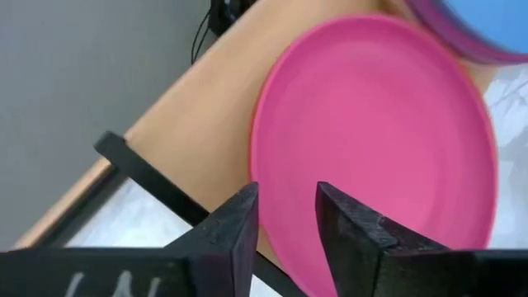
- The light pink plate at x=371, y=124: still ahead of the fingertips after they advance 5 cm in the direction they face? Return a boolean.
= True
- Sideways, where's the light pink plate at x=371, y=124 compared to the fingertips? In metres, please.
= right: 0.072
